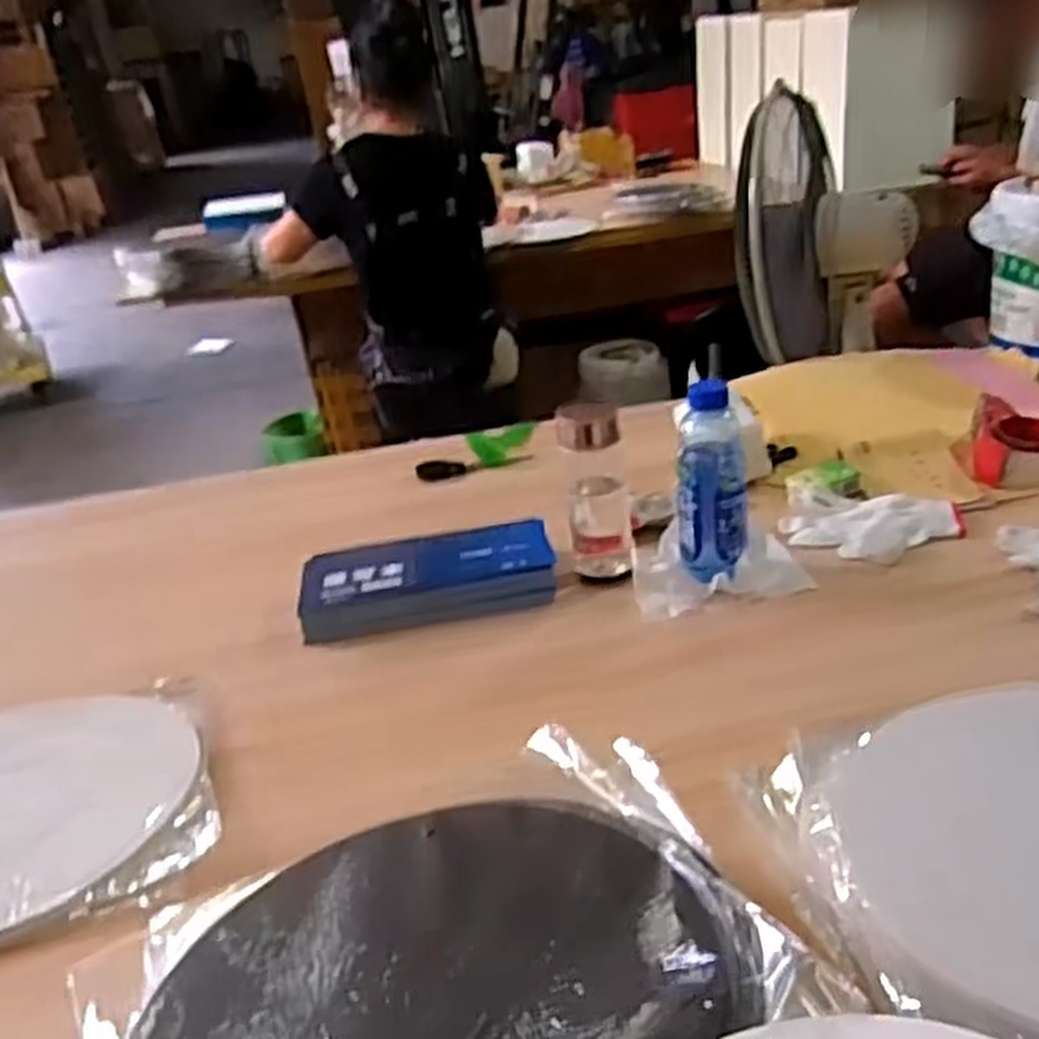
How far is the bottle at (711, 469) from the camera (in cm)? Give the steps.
Opposite edges: (712, 378), (711, 585)
Actual size ≈ 21.2 cm
Size in the image = √((712 − 711)² + (585 − 378)²) = 207 px
Focal length ≈ 980 px
Distance from the camera = focal length × actual size ÷ size in the image = 980 × 21.2 ÷ 207 = 100.4 cm
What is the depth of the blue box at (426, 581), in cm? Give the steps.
Opposite edges: (298, 603), (556, 558)
Actual size ≈ 28.2 cm
Size in the image = √((556 − 298)² + (603 − 558)²) = 262 px
Distance from the camera = focal length × actual size ÷ size in the image = 980 × 28.2 ÷ 262 = 105.5 cm
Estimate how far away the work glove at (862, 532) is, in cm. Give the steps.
Opposite edges: (782, 529), (963, 531)
Actual size ≈ 20.4 cm
Size in the image = √((963 − 782)² + (531 − 529)²) = 181 px
Distance from the camera = focal length × actual size ÷ size in the image = 980 × 20.4 ÷ 181 = 110.5 cm
